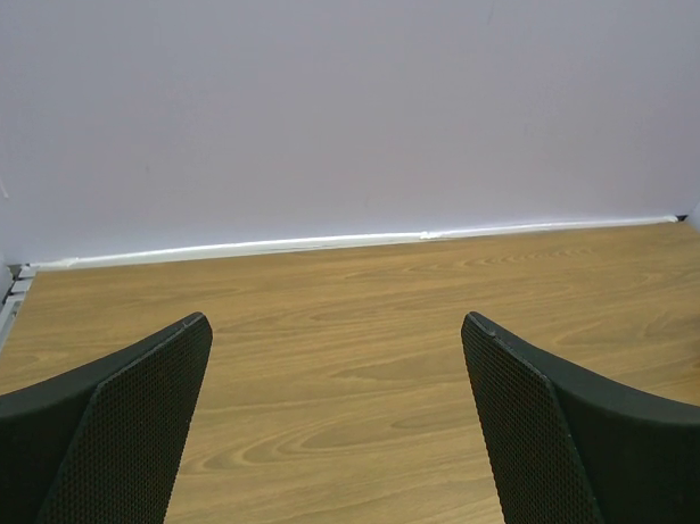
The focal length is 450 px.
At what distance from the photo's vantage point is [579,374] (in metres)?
0.09

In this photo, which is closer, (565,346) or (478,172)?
(565,346)

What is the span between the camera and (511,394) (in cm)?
10.5

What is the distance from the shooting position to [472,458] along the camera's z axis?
0.44m

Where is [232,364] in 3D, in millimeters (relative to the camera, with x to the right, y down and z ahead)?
(-134, 117, 507)

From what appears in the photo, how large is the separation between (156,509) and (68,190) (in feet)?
1.93

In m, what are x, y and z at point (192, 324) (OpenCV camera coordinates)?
(-0.048, 0.019, 0.136)

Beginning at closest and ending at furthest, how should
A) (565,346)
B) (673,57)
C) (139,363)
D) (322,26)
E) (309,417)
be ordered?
(139,363)
(309,417)
(322,26)
(565,346)
(673,57)

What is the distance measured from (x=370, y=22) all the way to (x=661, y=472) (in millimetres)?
569

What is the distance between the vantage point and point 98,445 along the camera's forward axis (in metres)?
0.09

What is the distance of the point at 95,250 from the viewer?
641 millimetres

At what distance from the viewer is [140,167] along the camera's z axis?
1.908 ft

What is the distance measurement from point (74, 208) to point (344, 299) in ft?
1.26

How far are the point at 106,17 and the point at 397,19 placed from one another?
0.32 metres

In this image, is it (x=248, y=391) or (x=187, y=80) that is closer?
(x=248, y=391)

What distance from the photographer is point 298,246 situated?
2.267 feet

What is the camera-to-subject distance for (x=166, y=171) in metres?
0.59

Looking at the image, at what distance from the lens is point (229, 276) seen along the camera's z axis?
62.2 centimetres

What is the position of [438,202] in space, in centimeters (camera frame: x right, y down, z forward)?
(14.4, -9.6, 72.4)

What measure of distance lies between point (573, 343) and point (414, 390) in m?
0.23

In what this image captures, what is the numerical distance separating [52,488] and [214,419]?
0.41 metres

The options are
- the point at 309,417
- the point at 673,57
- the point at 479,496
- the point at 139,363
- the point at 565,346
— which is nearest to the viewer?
the point at 139,363

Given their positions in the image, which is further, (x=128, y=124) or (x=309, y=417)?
(x=128, y=124)
